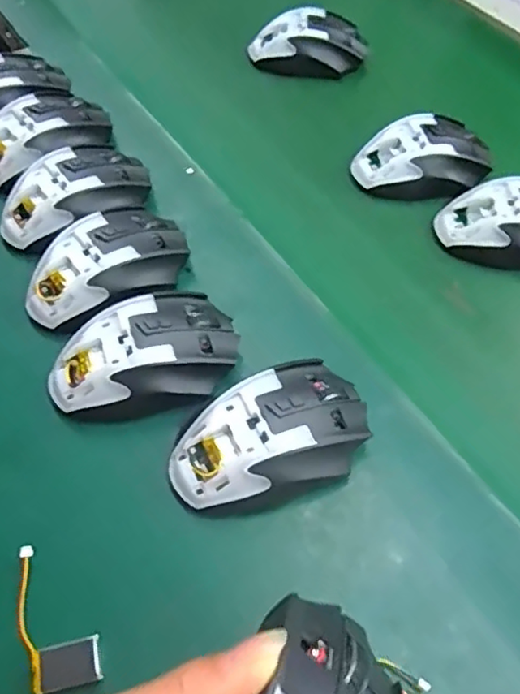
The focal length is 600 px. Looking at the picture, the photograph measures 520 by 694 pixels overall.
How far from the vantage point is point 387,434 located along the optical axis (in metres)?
0.359

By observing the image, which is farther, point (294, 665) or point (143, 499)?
point (143, 499)

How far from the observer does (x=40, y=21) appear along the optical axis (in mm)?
640

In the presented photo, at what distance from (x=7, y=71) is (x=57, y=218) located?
188 mm

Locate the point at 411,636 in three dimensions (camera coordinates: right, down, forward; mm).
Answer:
(77, 147, 308)

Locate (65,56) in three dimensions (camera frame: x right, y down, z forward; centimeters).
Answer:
(-19.4, -28.9, 59.5)

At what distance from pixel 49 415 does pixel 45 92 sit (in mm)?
300

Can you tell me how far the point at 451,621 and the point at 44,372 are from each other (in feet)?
0.917

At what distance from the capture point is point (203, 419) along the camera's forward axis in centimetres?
34.3

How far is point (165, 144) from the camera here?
53.4 centimetres

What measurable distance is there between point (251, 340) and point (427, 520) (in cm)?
16.7

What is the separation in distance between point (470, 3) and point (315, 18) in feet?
0.718

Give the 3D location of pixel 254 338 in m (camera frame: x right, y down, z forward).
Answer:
(-0.004, -0.006, 0.428)

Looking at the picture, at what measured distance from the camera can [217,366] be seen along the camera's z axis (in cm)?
37.4

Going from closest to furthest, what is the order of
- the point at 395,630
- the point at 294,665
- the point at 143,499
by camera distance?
the point at 294,665, the point at 395,630, the point at 143,499

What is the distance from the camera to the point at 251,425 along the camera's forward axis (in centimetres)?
33.4

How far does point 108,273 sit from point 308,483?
0.622 ft

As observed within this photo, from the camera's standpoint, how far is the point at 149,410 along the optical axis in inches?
14.59

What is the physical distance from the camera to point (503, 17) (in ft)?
2.182

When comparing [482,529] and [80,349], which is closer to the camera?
[482,529]

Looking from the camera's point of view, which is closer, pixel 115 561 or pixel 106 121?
pixel 115 561

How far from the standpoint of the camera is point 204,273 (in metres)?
0.450

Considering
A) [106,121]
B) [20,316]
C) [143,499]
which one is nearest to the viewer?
[143,499]
